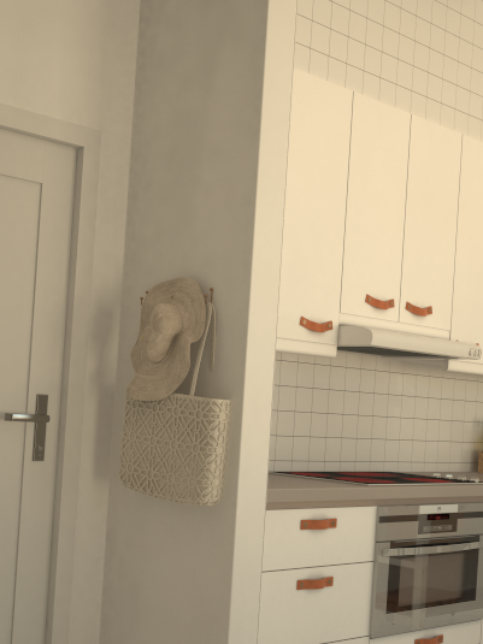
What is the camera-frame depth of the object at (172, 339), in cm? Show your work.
Edges: (182, 277), (155, 400)
Real size across the view: about 38.7 cm
Apparent size = sqrt((182 - 155)^2 + (400 - 277)^2) = 126 px
Focal length: about 1070 px
Depth = focal length * real size / apparent size = 1070 * 38.7 / 126 = 328.6 cm
